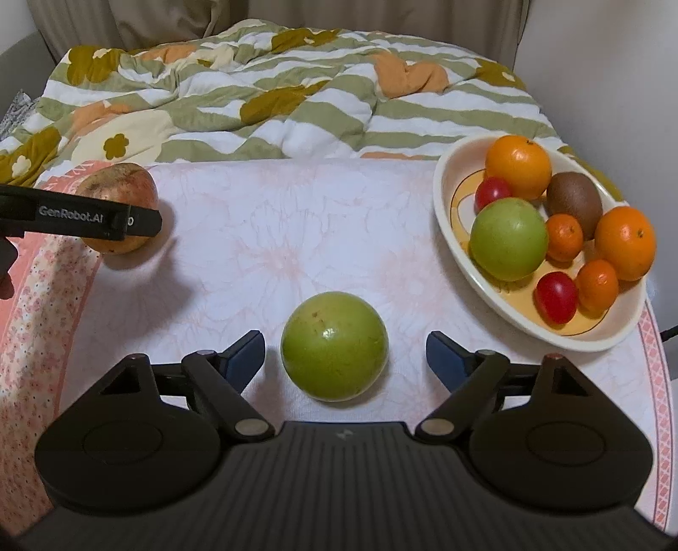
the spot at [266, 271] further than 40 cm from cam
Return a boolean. False
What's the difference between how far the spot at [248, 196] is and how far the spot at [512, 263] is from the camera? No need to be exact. With the spot at [512, 263] set to zero depth, the spot at [248, 196] sits at 6 cm.
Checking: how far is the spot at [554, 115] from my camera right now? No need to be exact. The photo places the spot at [554, 115] at a depth of 78 cm.
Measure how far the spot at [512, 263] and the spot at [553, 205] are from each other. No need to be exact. The vector from the spot at [512, 263] to the spot at [553, 205] has a length of 10 cm.
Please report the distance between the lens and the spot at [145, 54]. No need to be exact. Measured from the camera, the spot at [145, 54] is 68 cm away.
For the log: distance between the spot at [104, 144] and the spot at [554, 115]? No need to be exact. The segment joining the spot at [104, 144] and the spot at [554, 115] has a length of 127 cm.
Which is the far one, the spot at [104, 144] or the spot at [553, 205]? Of the pair the spot at [104, 144] and the spot at [553, 205], the one farther out is the spot at [104, 144].
